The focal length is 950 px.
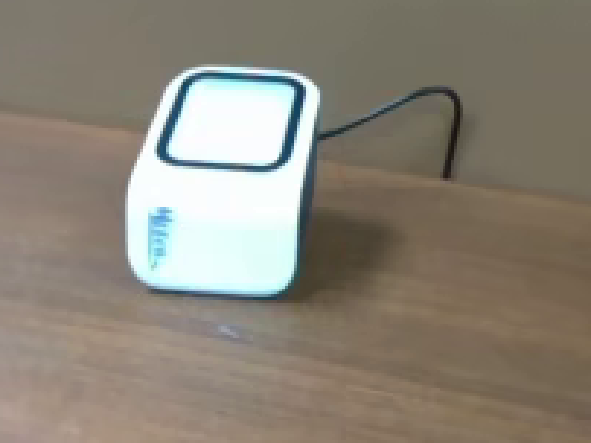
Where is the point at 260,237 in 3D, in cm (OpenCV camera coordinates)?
(-1.6, 0.8, 49.1)

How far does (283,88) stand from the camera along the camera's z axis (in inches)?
21.60

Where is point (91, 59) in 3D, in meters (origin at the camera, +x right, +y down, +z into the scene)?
(-0.145, -0.119, 0.714)

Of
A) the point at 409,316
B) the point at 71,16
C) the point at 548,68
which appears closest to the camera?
the point at 409,316

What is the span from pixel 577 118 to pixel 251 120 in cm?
21.8

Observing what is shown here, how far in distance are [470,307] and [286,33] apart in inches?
9.82

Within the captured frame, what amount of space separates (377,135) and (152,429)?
1.006ft

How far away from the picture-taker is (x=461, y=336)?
473 millimetres

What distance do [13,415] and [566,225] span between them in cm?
34.0

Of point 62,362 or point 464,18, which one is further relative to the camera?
point 464,18

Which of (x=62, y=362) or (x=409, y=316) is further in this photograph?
(x=409, y=316)

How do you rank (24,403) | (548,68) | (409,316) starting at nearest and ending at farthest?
(24,403)
(409,316)
(548,68)

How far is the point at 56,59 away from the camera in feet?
2.380

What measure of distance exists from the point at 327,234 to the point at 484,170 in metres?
0.135

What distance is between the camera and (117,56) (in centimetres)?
70.5

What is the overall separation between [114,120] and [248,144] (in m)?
0.243

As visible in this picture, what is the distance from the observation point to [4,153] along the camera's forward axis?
67.9 centimetres

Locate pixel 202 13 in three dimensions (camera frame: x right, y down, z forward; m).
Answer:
(-0.062, -0.144, 0.664)

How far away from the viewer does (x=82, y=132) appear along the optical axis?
2.336 feet

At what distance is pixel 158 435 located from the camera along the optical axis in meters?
0.409

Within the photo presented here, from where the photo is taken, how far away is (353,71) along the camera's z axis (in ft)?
2.103

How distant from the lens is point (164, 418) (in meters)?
0.421
